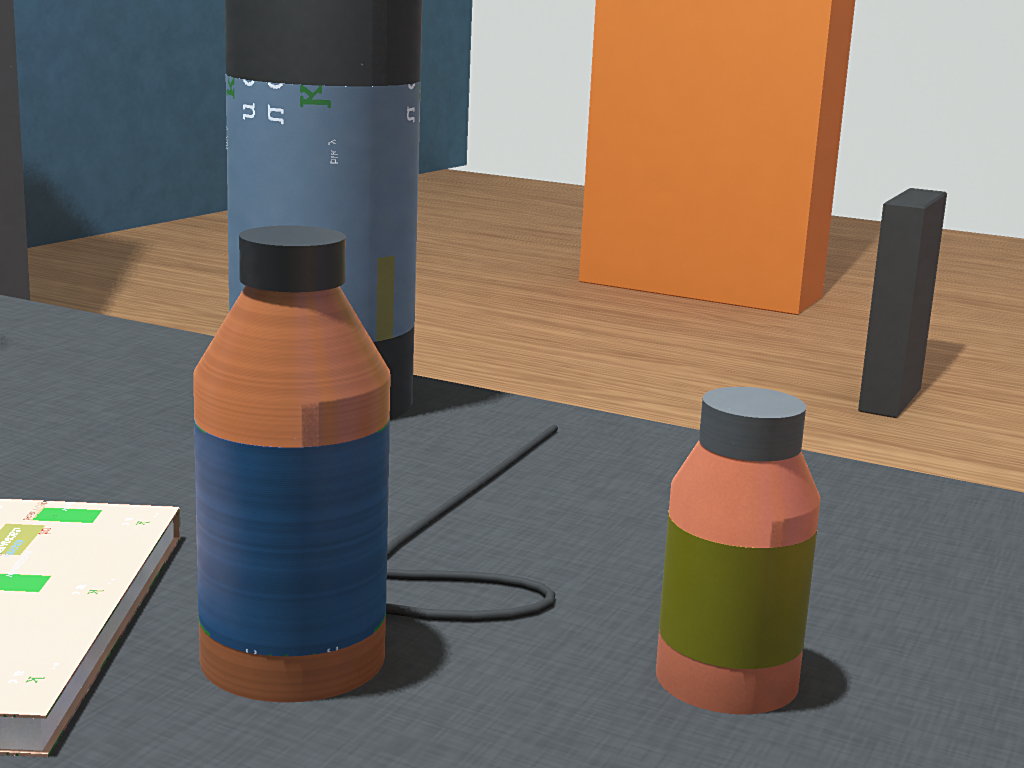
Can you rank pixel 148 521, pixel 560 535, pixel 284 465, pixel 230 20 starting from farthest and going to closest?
1. pixel 230 20
2. pixel 560 535
3. pixel 148 521
4. pixel 284 465

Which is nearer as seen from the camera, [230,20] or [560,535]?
[560,535]

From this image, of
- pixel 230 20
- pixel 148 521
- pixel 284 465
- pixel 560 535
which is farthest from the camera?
pixel 230 20

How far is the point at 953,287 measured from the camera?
153.98 inches

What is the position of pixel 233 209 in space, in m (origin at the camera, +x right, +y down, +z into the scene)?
(-0.126, -0.079, 0.637)

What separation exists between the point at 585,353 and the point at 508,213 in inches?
67.64

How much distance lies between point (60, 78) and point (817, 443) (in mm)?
2403

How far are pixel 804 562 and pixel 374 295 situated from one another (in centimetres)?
28.6

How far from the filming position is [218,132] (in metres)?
4.440

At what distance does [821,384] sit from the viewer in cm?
293.8

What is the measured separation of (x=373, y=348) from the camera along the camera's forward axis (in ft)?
1.341

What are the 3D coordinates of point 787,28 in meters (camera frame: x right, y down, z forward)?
(0.657, -0.848, 3.352)

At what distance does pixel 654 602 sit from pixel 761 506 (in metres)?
0.099

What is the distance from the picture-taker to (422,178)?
5365 millimetres

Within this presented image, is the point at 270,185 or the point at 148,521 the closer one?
the point at 148,521

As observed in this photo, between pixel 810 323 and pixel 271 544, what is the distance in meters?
3.152

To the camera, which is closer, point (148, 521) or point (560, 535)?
point (148, 521)

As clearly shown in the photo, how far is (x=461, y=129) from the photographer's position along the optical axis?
5670mm

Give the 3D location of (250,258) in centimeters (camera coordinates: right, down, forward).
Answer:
(-7.3, -3.5, 39.0)

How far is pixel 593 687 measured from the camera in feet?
1.403

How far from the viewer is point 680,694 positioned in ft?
1.386

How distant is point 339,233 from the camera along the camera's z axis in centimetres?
40.5

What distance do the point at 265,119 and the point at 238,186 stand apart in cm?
3.7
